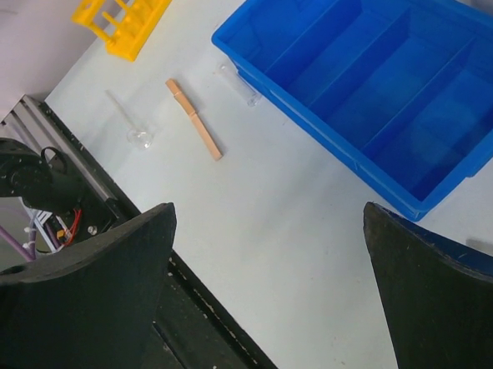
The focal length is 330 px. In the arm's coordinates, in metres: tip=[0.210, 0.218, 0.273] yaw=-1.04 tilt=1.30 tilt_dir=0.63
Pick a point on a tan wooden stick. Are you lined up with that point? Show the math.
Tan wooden stick: at (193, 120)
Spot straight below the gripper: (344, 266)
Error right in the image ~ -0.207 m
Error up in the image ~ 0.225 m
Image right, in the arm's axes = (cos(yaw), sin(yaw)) = (cos(-1.04), sin(-1.04)) = (0.506, -0.862)
Image up, in the arm's axes = (-sin(yaw), cos(yaw)) = (0.862, 0.506)
Move = error right * image right + error up * image up = -0.207 * (0.506, -0.862) + 0.225 * (0.862, 0.506) = (0.089, 0.292) m
Target = tip + move = (0.210, 0.218) + (0.089, 0.292) = (0.299, 0.510) m
Distance to move = sqrt(0.089**2 + 0.292**2) = 0.305 m
Lined up (within 0.02 m)? 0.305 >= 0.02, so no
